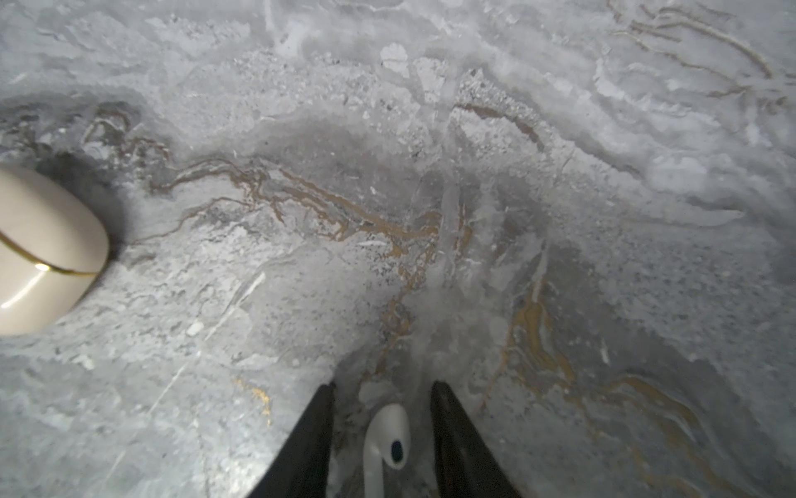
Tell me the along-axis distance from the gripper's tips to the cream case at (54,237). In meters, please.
0.020

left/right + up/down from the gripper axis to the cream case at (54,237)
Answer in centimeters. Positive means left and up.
[+10.5, +4.8]

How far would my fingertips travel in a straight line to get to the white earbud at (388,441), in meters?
0.013

